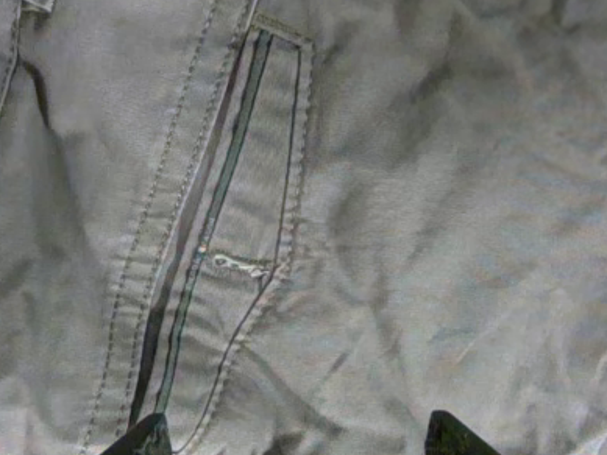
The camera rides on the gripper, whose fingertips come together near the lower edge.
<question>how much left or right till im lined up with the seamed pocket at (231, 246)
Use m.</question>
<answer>left: 0.023 metres</answer>
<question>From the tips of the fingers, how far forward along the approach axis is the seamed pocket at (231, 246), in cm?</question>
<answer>8.1 centimetres</answer>
